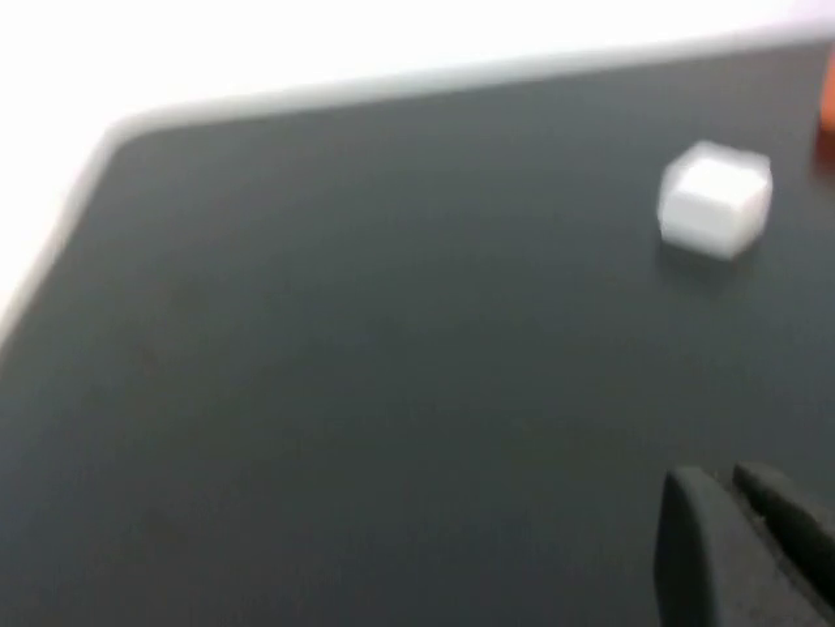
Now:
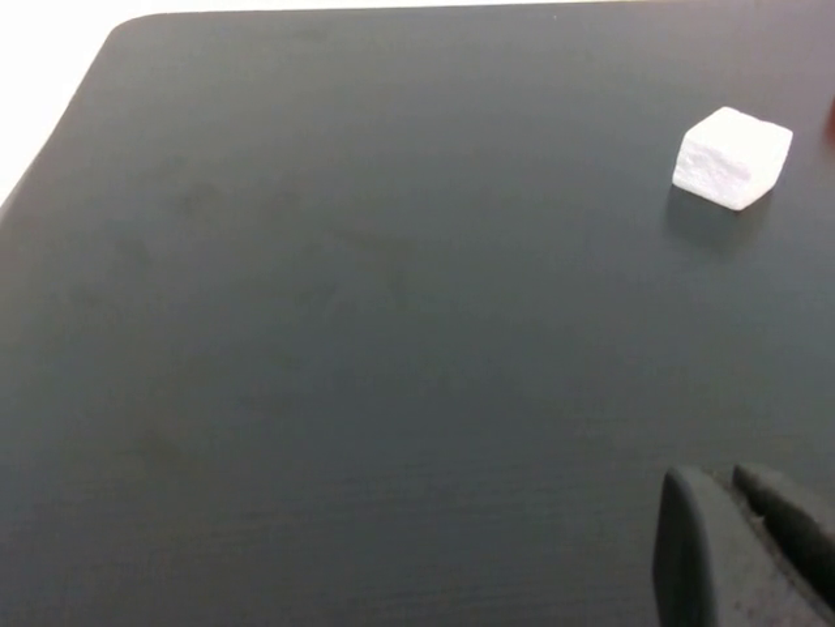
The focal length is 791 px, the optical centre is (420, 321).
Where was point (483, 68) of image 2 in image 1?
[467, 142]
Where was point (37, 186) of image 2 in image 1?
[54, 304]
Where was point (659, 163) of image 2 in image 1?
[645, 214]
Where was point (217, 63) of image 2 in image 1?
[216, 167]
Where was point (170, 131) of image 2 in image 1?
[176, 237]
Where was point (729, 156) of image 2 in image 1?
[710, 200]
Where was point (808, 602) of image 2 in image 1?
on the gripper
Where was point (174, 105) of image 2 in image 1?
[178, 211]
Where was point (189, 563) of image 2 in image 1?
out of view
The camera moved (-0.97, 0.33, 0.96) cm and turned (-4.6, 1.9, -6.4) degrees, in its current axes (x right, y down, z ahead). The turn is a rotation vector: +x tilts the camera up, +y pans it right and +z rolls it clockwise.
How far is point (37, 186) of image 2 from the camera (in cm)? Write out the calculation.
Match in image 1: (54, 304)
Lens distortion: small
Without the rotation = (54, 304) rotated by (4.6, -1.9, 6.4) degrees = (27, 196)
Shift in x = 27 - 37 = -10 px
Pixels from centre = 27 - 420 = -393 px
Depth = (focal length × move right - pixels from centre × move ahead) / shift = (791 × (-0.97) - (-393) × 0.96) / (-10) = (-767.27 - (-377.28)) / (-10) = -389.99 / (-10) = 39.0 cm
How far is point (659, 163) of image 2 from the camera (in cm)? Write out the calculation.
Match in image 1: (645, 214)
Lens distortion: small
Without the rotation = (645, 214) rotated by (4.6, -1.9, 6.4) degrees = (634, 174)
Shift in x = 634 - 659 = -25 px
Pixels from centre = 634 - 420 = 214 px
Depth = (focal length × move right - pixels from centre × move ahead) / shift = (791 × (-0.97) - 214 × 0.96) / (-25) = (-767.27 - 205.44) / (-25) = -972.71 / (-25) = 38.9 cm
